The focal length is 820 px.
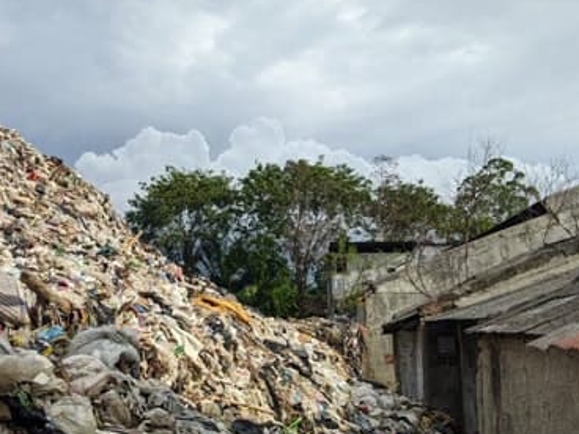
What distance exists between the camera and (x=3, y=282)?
755cm

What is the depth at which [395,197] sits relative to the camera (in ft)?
86.3

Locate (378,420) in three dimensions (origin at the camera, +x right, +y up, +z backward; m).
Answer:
(1.26, -2.93, -12.03)

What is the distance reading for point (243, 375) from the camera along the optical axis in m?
9.94

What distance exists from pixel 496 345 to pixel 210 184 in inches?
808

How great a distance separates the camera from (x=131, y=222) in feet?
93.7

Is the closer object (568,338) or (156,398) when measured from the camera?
(568,338)

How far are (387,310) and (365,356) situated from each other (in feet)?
3.62

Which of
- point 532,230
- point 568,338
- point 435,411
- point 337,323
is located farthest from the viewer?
point 337,323

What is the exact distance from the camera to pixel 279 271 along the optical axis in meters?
26.3

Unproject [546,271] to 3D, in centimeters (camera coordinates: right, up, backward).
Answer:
(373, -80, -1262)

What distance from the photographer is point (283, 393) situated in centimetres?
1027

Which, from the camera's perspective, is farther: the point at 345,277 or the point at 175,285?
the point at 345,277

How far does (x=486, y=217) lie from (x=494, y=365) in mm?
16733

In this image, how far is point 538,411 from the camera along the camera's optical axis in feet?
21.9

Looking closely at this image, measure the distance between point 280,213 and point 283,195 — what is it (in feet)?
1.93

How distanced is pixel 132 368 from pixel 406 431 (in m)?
5.59

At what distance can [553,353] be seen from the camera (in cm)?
631

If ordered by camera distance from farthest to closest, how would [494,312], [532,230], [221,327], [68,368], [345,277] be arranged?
[345,277] > [532,230] > [221,327] > [494,312] > [68,368]

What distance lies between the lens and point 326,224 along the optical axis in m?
26.1

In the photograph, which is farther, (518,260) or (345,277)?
(345,277)

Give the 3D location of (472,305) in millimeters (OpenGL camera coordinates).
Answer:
(2366, -1165, -11120)

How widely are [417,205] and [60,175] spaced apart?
13885 millimetres
